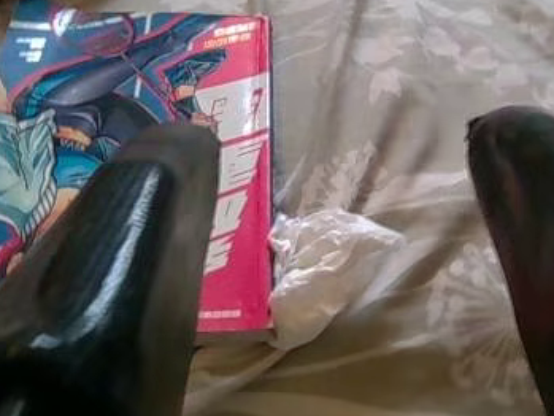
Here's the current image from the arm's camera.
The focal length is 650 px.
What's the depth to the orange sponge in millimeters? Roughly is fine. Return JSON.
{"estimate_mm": null}

Is the small crumpled white scrap nearer than 600 mm to the camera or not? Return JSON.
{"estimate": true}

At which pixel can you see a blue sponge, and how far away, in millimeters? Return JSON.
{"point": null, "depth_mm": null}

